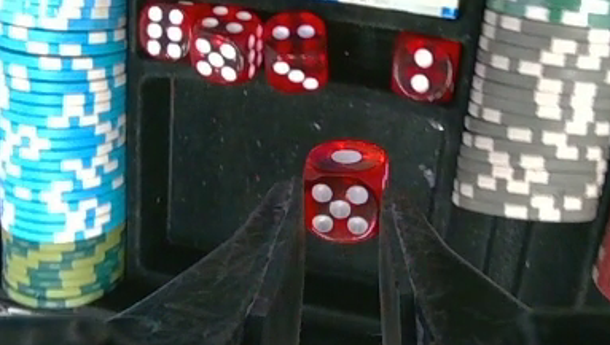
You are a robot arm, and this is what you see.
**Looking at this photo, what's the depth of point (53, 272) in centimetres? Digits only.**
22.4

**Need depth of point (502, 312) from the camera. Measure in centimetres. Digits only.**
8.1

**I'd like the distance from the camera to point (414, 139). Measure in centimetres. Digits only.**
21.8

